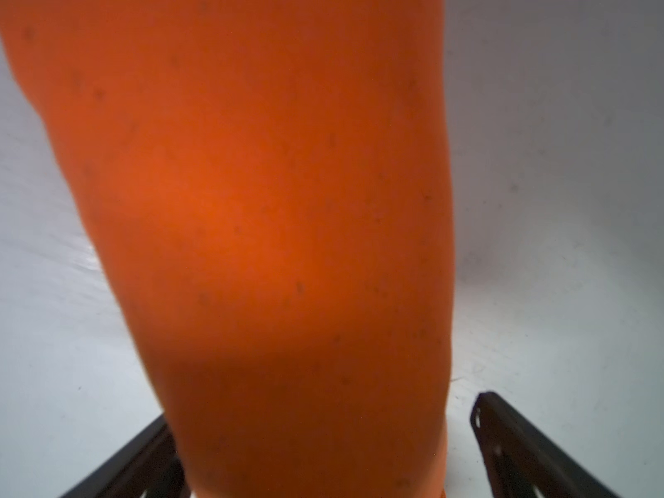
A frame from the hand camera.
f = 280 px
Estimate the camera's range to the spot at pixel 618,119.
117 mm
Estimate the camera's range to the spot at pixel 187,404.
74 mm
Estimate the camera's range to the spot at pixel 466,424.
161 mm
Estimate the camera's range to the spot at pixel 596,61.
107 mm
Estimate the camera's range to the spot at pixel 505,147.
111 mm
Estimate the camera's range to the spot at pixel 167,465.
77 mm
